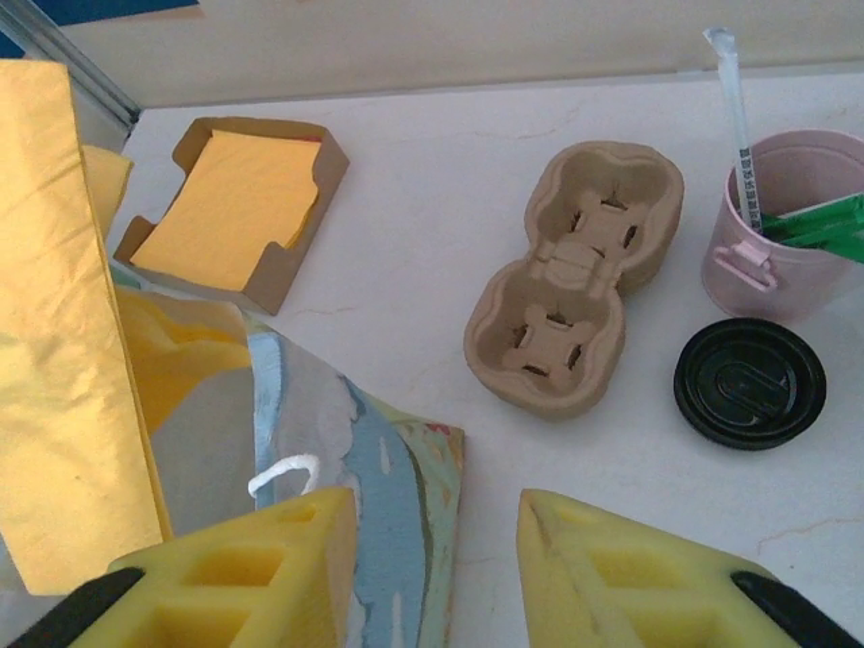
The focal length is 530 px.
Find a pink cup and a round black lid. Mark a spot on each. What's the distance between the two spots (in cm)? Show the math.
Pink cup: pixel (753, 277), depth ≈ 35.7 cm
Round black lid: pixel (748, 377), depth ≈ 37.7 cm
Difference in the image plane ≈ 7.0 cm
Depth difference = 37.7 − 35.7 = 2.0 cm
Total distance = √(difference in the image plane² + depth difference²) = √(7.0² + 2.0²) = 7.3 cm
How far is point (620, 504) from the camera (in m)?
0.39
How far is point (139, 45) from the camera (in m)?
0.71
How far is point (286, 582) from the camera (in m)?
0.06
